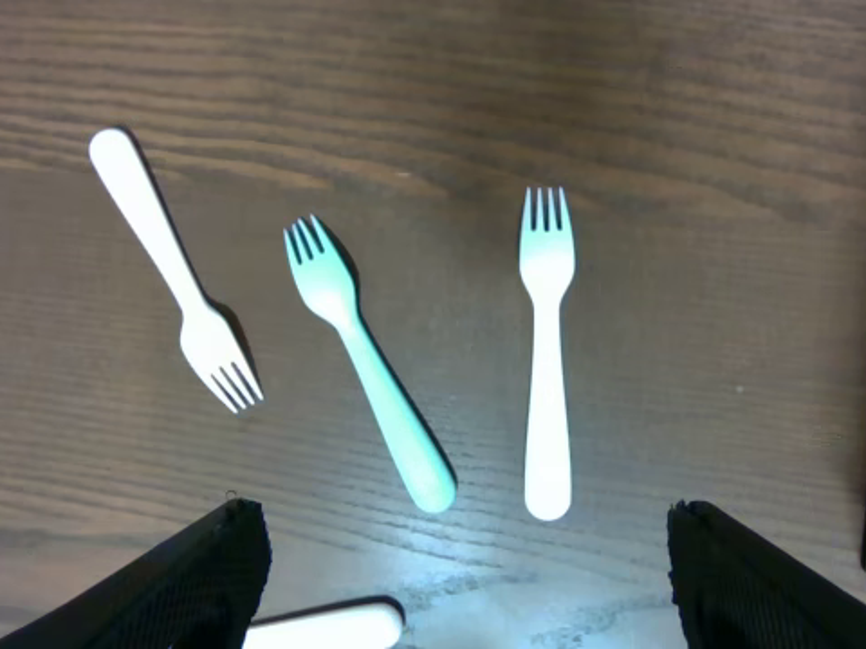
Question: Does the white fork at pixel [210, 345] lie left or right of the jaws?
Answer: left

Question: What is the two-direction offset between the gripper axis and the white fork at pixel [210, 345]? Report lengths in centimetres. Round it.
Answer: 12cm left and 6cm down

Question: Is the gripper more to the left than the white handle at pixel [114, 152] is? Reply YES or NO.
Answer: NO

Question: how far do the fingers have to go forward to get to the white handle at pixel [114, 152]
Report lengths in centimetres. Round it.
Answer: 23cm

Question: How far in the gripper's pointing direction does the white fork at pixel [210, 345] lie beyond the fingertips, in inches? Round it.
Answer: 7in

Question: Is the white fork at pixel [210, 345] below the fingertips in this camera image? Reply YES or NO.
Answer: NO

